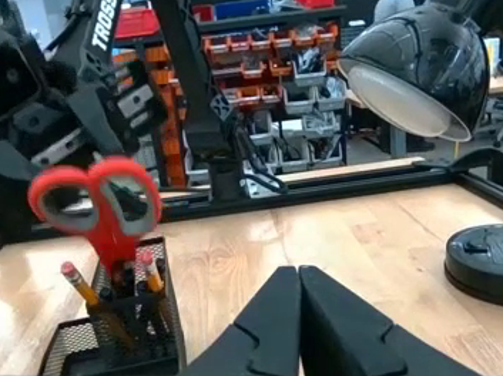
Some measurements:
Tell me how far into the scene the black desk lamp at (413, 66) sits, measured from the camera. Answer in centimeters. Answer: 34.3 cm
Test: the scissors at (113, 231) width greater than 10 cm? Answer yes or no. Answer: No
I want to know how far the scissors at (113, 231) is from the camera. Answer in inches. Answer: 11.1 in
